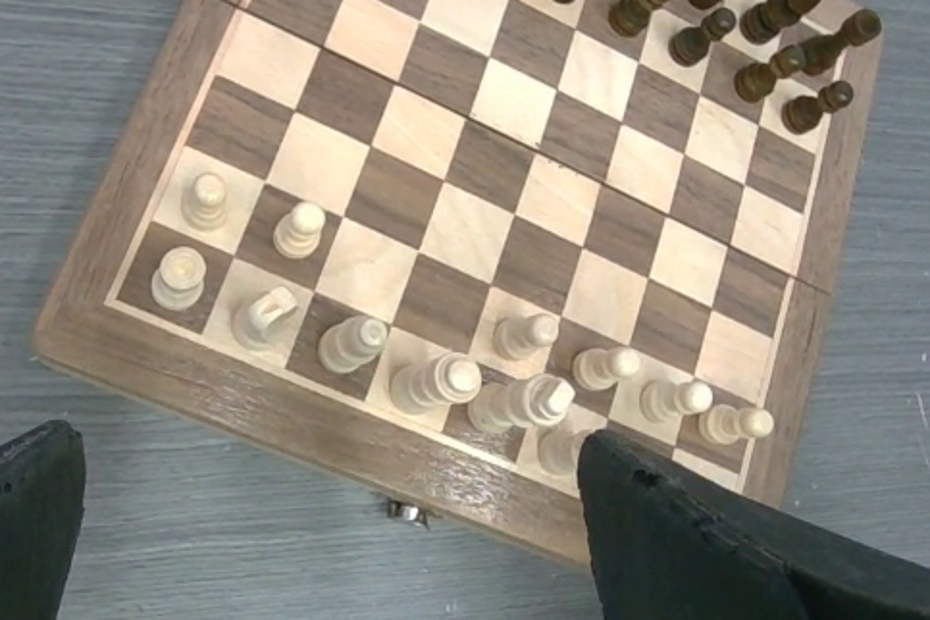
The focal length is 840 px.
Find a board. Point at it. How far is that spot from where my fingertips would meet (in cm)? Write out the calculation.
Where the fingertips would meet: pixel (328, 447), depth ≈ 14.9 cm
Board: pixel (549, 174), depth ≈ 32.6 cm
Forward = object depth − fingertip depth = 32.6 − 14.9 = 17.7 cm
Right of the fingertips ≈ 8.4 cm
Down from the fingertips ≈ -8.6 cm
Distance = √(forward² + right² + down²) = √(17.7² + 8.4² + (-8.6)²) = 21.4 cm
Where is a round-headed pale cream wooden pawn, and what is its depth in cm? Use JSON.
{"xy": [730, 424], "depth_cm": 31.6}
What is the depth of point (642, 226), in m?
0.33
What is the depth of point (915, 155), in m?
0.41
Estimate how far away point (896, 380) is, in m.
0.39
